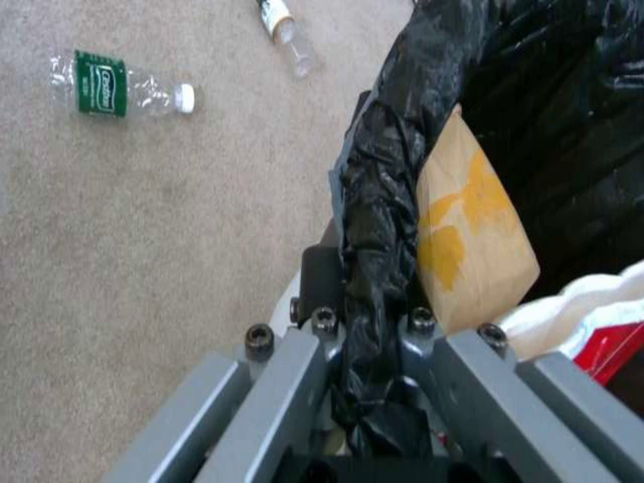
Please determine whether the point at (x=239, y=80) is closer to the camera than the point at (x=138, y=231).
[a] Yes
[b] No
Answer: b
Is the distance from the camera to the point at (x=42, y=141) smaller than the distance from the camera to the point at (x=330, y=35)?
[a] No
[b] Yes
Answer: b
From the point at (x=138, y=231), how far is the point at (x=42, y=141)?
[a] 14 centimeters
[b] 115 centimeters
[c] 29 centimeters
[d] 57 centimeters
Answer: a
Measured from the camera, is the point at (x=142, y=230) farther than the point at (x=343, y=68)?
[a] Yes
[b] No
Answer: b
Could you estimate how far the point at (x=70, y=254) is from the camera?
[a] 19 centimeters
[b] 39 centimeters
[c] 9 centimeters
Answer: b
